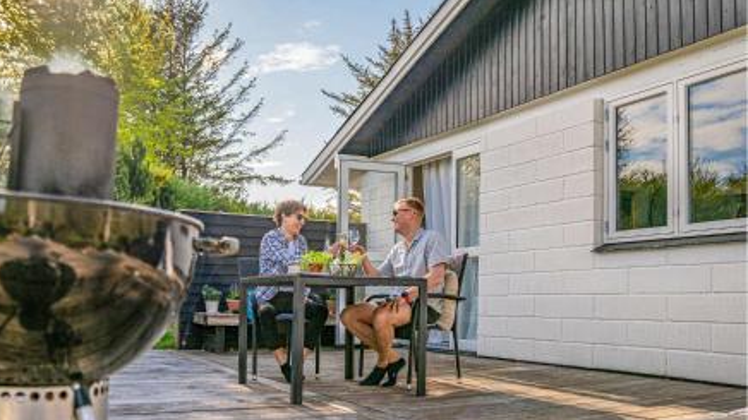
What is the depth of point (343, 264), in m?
4.809
